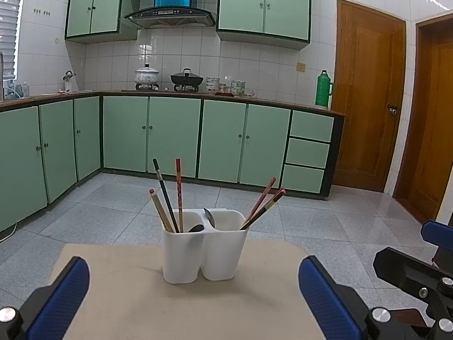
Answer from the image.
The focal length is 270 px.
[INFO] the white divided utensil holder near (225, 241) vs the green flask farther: The green flask.
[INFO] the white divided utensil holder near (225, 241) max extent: 0.14 m.
